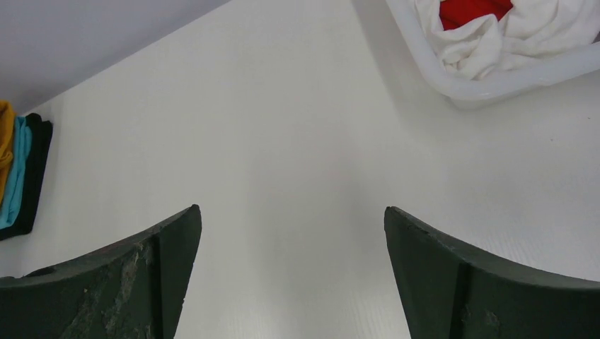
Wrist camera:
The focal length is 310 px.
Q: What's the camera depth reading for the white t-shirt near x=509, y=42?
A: The white t-shirt near x=509, y=42 sits about 0.274 m away.
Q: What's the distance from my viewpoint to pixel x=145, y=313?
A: 0.094 m from the camera.
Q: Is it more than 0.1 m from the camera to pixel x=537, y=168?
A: yes
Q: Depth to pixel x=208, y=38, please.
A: Somewhere near 0.483 m.
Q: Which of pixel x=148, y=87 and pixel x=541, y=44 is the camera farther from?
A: Pixel x=148, y=87, by depth.
